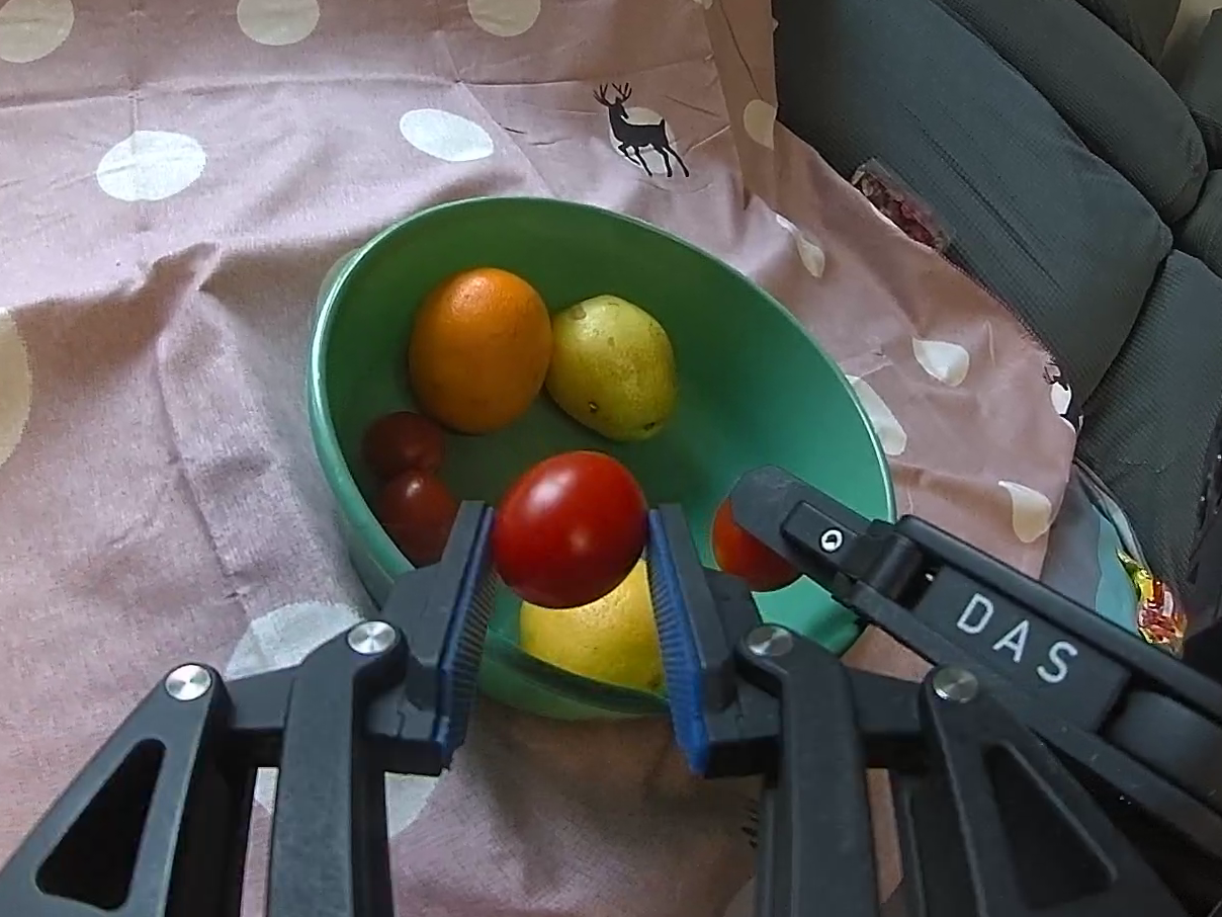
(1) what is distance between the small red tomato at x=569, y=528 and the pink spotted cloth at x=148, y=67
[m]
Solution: Roughly 0.420 metres
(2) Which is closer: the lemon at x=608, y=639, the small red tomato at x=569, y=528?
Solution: The small red tomato
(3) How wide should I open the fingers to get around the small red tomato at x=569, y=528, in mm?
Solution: Roughly 31 millimetres
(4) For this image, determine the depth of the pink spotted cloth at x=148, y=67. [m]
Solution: Roughly 0.307 metres
